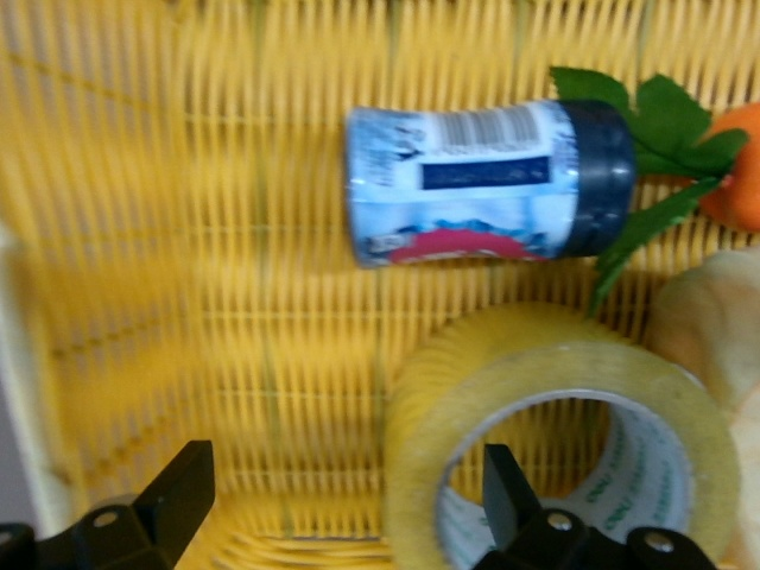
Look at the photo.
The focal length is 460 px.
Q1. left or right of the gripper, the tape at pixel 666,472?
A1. right

